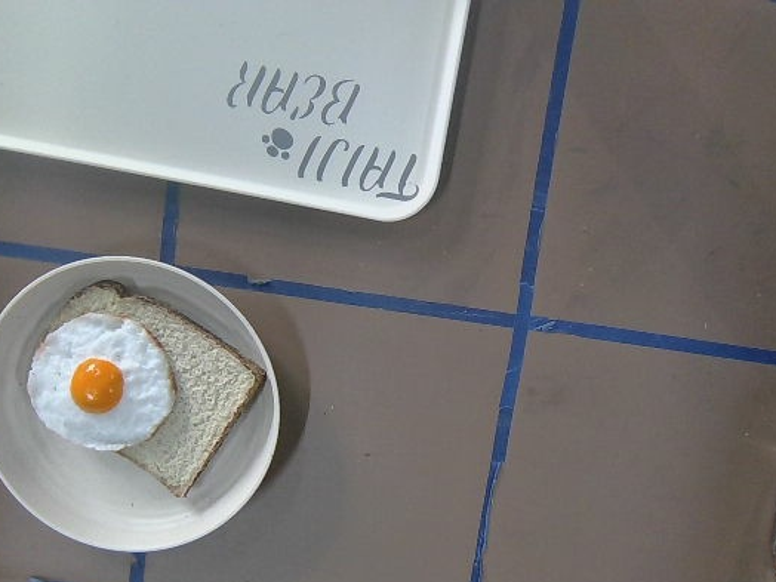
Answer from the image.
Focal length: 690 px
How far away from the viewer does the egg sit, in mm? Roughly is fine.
444 mm
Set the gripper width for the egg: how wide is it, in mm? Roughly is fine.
96 mm
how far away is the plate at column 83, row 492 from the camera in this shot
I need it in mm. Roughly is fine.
481 mm
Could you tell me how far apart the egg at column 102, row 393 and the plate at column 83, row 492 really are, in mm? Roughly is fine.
87 mm
